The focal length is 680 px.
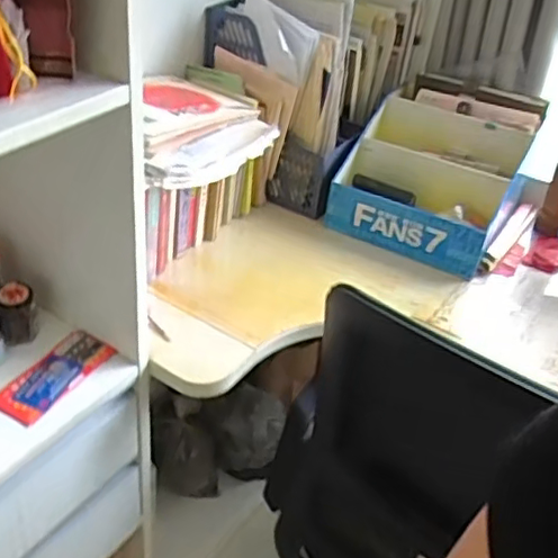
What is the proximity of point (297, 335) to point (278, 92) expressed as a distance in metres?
0.412

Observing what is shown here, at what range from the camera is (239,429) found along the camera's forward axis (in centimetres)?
148.5

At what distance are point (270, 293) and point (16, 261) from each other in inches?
15.56

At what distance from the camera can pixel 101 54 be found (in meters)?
0.660

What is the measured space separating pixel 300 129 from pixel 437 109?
0.262m

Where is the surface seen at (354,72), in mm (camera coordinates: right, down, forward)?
(135, -372, 1240)

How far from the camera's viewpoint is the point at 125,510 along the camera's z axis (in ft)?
3.408

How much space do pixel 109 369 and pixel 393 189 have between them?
1.870ft

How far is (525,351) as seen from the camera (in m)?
1.015

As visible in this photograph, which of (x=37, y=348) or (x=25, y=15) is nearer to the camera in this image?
(x=25, y=15)

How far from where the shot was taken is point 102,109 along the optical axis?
62.6 centimetres

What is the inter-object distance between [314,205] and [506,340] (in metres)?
0.390

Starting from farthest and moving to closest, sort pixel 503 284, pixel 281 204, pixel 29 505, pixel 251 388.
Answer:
pixel 251 388, pixel 281 204, pixel 503 284, pixel 29 505

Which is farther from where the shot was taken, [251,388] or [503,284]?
[251,388]

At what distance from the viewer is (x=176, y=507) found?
1444 mm

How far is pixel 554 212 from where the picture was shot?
1.227 meters

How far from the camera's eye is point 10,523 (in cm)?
78.7

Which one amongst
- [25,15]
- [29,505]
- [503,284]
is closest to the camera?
[25,15]

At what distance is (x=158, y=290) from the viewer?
101.5 centimetres

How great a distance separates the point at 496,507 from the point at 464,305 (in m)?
0.846

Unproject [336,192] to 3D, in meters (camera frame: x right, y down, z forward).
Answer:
(0.096, -0.145, 1.152)

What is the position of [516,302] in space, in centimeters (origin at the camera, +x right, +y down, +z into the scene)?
(37.1, 3.6, 110.0)

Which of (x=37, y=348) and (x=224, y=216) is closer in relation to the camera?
(x=37, y=348)
